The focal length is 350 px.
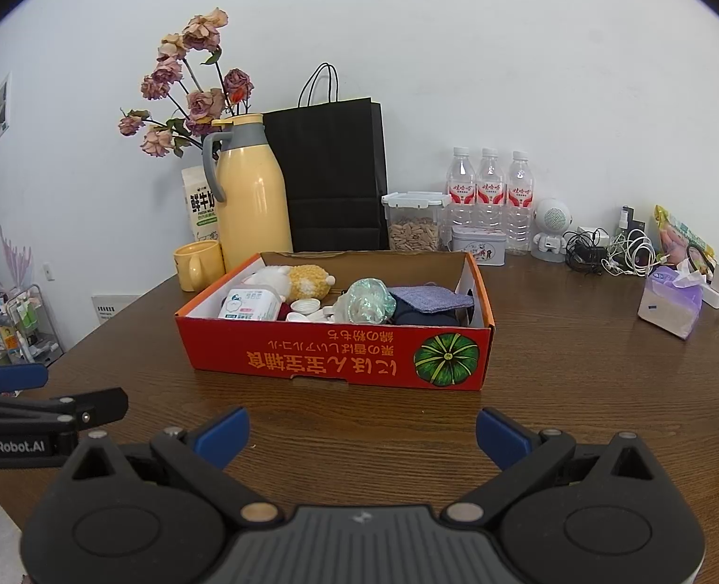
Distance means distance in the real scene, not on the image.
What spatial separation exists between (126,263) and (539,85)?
1.33m

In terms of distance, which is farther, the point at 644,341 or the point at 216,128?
the point at 216,128

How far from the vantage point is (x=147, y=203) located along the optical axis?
0.93 m

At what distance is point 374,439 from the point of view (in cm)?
26.8

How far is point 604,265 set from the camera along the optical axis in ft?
2.01

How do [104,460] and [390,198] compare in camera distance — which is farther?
[390,198]

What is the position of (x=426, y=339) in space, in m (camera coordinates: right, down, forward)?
(0.057, 0.041, 0.297)

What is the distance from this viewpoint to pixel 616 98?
0.54m

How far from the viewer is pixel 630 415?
249 mm

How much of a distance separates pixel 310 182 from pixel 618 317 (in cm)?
61.7

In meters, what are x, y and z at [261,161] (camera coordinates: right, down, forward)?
(-0.174, -0.236, 0.583)

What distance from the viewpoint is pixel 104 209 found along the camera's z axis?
3.204 ft

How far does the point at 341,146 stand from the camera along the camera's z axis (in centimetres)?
64.6

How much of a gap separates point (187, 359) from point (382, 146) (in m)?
0.55

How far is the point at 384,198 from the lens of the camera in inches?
25.99

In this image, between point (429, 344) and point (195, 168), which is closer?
point (429, 344)

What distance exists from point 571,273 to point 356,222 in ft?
1.45
